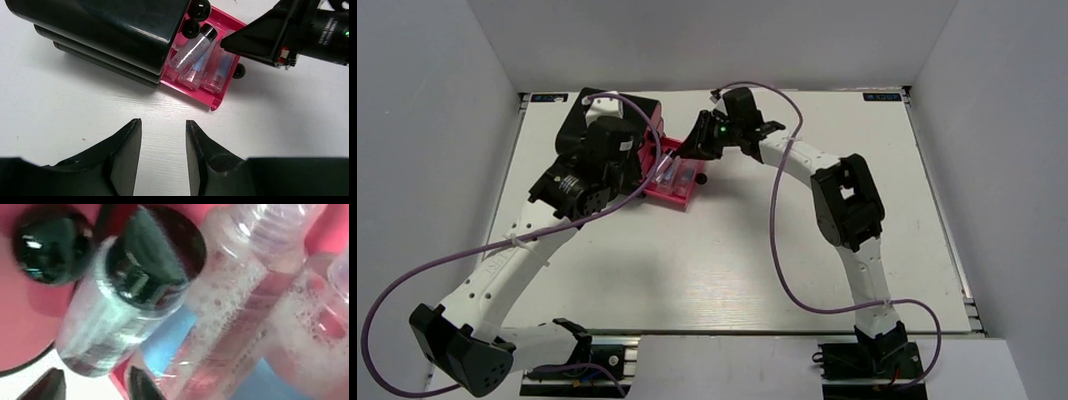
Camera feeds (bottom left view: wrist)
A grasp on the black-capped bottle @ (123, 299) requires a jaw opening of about 3.3 cm.
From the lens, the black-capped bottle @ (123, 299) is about 16.1 cm away.
